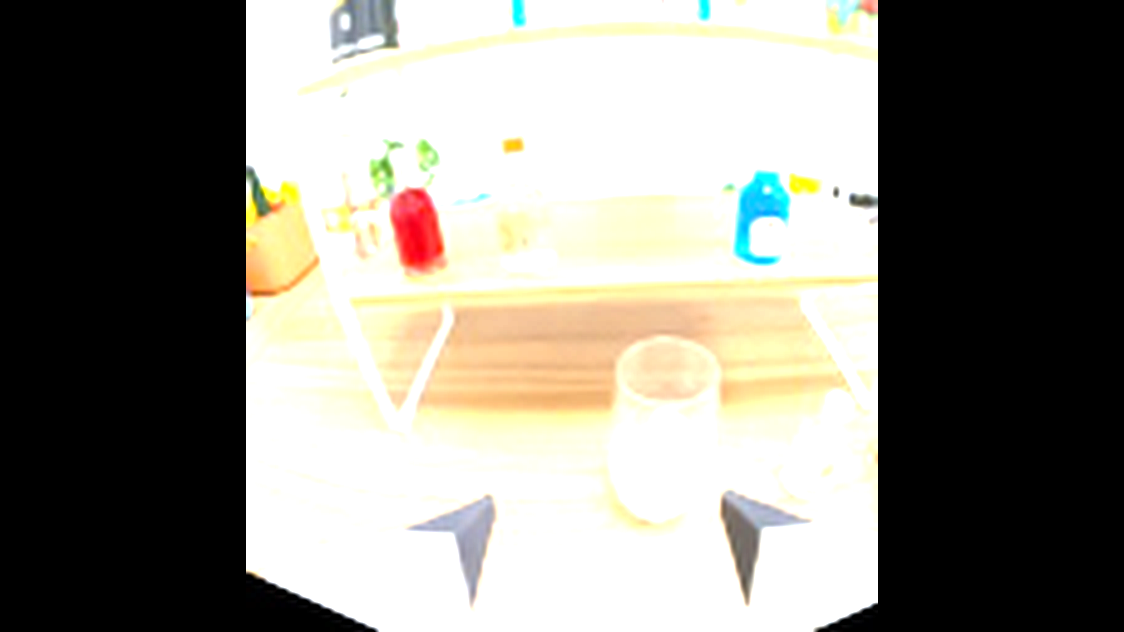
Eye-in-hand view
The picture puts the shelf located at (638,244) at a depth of 33.9 cm.
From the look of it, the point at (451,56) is 21.5 cm from the camera.
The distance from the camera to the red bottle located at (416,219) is 30.0 cm.
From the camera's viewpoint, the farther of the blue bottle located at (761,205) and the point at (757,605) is the blue bottle located at (761,205).
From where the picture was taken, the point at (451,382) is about 46.4 cm away.
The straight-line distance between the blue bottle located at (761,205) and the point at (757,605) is 25.1 cm.
